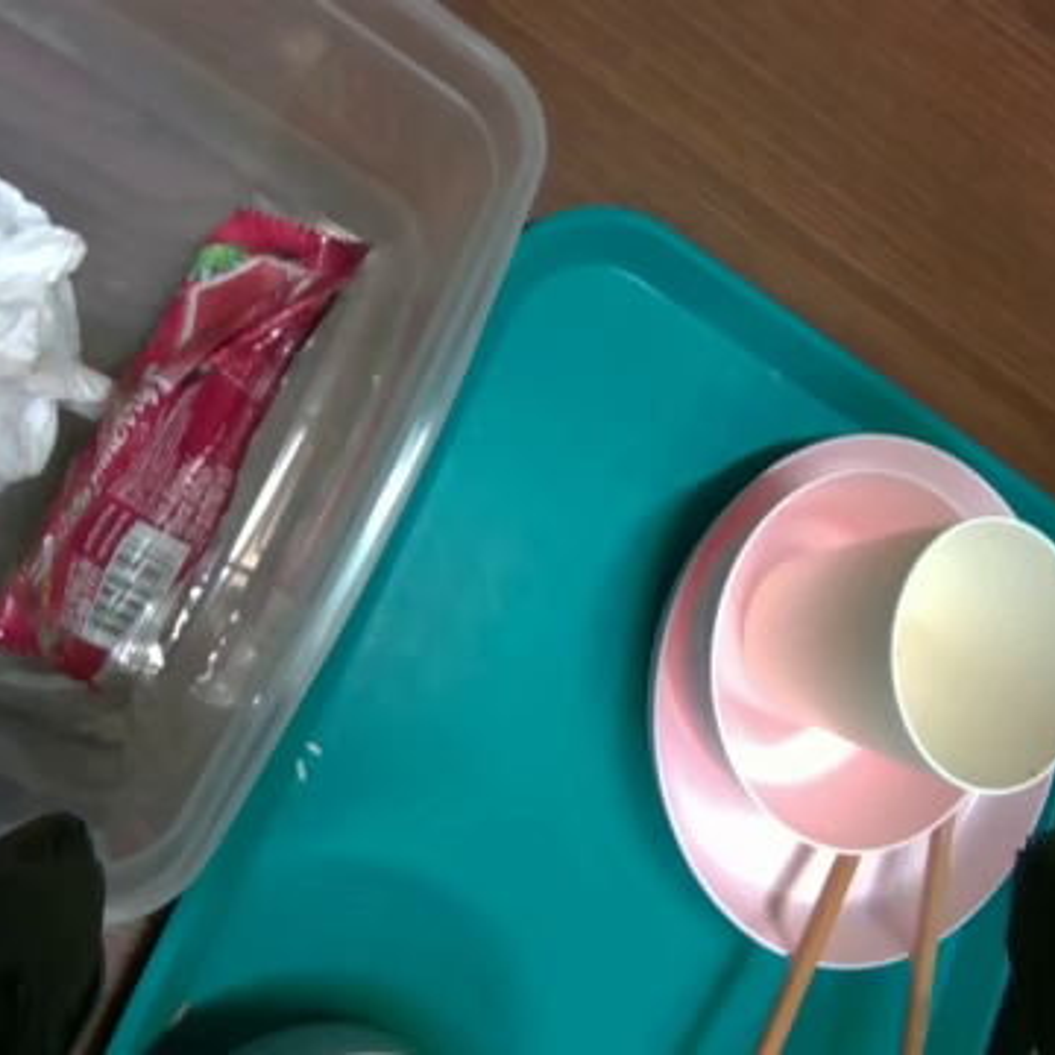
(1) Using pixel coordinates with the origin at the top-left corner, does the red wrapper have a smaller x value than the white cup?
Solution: yes
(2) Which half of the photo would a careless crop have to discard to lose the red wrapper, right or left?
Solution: left
